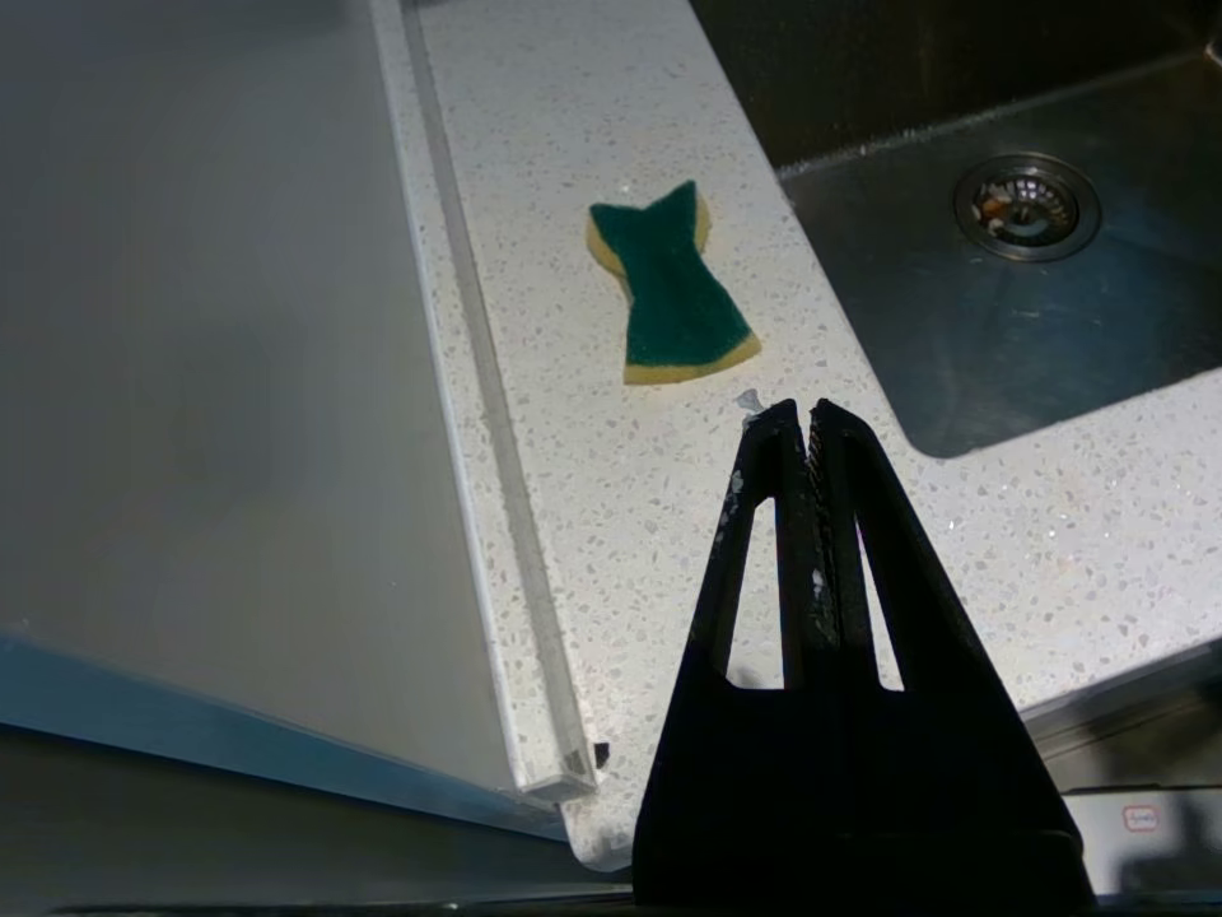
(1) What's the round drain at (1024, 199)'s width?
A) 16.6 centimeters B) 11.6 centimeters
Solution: B)
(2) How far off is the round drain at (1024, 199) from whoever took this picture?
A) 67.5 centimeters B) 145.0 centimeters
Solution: A)
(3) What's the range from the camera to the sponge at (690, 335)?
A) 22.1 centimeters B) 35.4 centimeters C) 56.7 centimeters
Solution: B)
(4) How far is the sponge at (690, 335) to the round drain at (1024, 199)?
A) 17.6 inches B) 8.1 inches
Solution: A)
